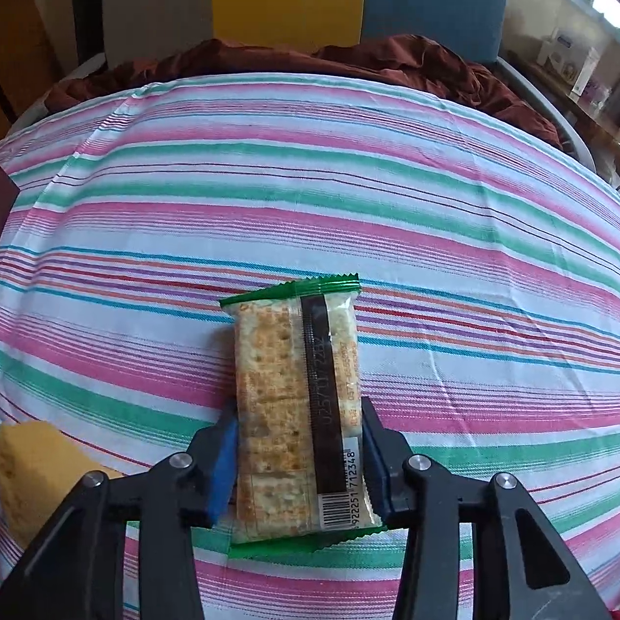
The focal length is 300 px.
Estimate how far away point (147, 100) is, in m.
0.228
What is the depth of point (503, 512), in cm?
5.1
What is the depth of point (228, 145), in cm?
18.2
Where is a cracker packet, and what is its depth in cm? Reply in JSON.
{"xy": [298, 409], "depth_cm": 9.9}
